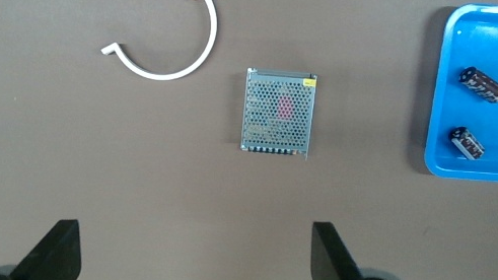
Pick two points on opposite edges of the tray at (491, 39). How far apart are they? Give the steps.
Physical size ≈ 25.8 cm
Edge pixels: (482, 179), (493, 6)
Apparent size = √((493 - 482)² + (179 - 6)²) = 173 px
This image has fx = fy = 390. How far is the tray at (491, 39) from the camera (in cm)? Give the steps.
Depth = focal length · physical size / apparent size = 390 · 25.8 / 173 = 58.2 cm
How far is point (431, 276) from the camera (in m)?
0.66
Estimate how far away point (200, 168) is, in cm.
63.8
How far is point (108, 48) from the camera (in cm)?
58.6
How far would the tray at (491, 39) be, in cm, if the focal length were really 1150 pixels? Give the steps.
Depth = focal length · physical size / apparent size = 1150 · 25.8 / 173 = 171.5 cm
